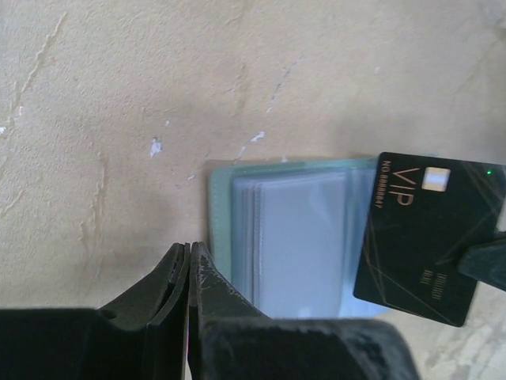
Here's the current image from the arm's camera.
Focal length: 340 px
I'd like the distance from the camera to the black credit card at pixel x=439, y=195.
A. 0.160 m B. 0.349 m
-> A
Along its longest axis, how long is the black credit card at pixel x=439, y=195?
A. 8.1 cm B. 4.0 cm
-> A
